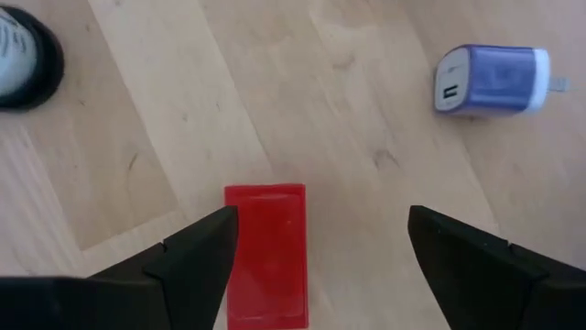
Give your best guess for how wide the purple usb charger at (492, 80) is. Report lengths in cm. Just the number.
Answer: 2.8
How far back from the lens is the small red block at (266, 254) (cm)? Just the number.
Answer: 12.2
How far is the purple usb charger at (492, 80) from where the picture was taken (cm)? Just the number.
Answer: 11.9
